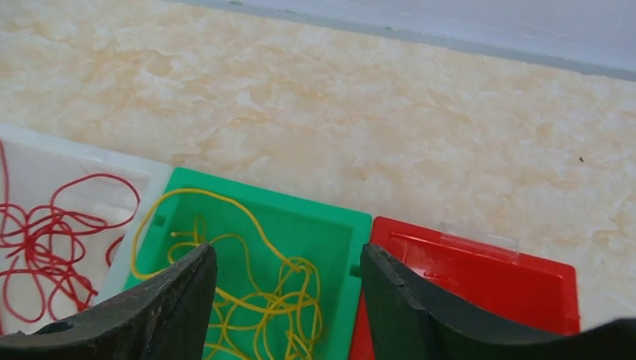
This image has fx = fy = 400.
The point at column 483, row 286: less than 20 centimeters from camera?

No.

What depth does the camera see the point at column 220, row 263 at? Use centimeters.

27.5 centimeters.

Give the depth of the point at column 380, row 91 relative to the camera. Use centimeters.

37.3 centimeters.

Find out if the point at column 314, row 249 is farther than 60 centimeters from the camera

No.

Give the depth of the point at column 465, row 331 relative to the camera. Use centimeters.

6.9 centimeters.

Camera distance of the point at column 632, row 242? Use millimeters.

331 millimeters.

